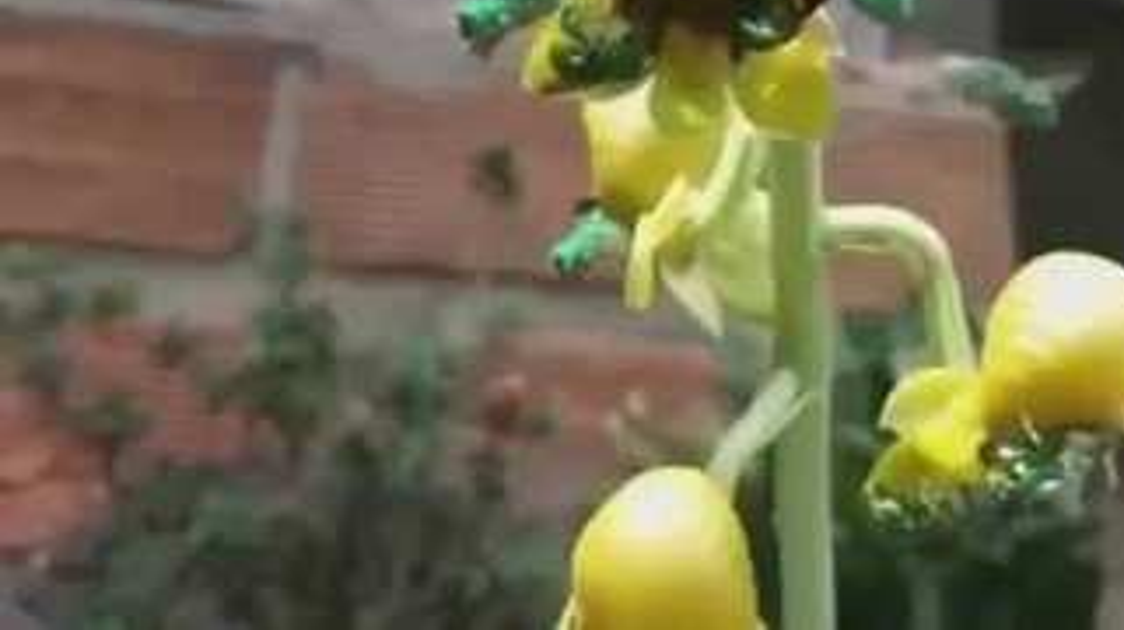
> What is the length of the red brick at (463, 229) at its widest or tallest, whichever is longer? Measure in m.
0.19
